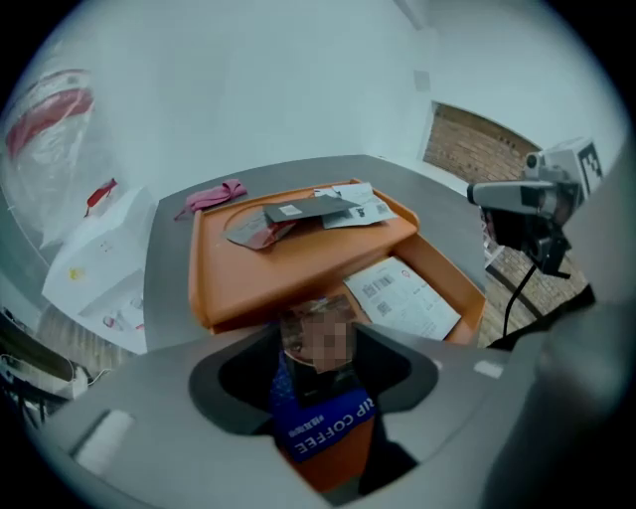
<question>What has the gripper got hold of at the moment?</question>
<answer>It is holding a brown and blue packet with coffee lettering on it.</answer>
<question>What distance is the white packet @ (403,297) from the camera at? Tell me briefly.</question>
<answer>Its depth is about 6.1 inches.</answer>
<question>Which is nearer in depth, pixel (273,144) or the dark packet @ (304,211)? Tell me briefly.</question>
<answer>The dark packet @ (304,211), it seems.</answer>
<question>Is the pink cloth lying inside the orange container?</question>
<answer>No, the pink cloth is on the grey table beside the orange container.</answer>
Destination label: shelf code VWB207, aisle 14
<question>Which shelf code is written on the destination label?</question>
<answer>The shelf code is VWB207.</answer>
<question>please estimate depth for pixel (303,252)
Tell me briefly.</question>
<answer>Somewhere near 5.1 inches.</answer>
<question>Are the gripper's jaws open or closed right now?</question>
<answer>The jaws look closed on an item between them.</answer>
